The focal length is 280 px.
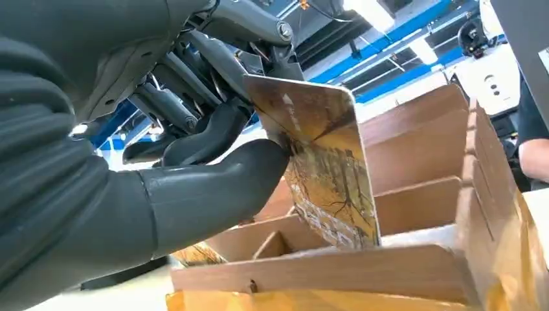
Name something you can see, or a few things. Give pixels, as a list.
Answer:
- card [317,162]

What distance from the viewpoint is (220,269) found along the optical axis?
0.160 metres

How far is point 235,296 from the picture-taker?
0.497ft

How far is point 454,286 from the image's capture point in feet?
0.261

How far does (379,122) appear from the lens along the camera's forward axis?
0.234m

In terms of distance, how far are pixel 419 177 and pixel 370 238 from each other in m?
0.111

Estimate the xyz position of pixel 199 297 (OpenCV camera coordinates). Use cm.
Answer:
(-4.7, 8.8, 17.7)

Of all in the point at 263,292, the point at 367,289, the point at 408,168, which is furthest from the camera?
the point at 408,168

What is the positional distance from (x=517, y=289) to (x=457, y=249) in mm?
42

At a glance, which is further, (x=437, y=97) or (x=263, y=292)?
(x=437, y=97)

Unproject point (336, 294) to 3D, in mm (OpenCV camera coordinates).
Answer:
(24, 53, 107)

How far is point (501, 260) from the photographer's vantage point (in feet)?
0.317

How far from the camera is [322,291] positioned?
112 millimetres

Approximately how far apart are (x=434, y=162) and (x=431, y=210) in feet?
0.262

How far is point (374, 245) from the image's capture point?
3.80 inches

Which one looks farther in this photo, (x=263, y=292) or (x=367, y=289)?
(x=263, y=292)

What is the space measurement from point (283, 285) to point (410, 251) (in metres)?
0.063

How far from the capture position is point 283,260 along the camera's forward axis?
126 millimetres
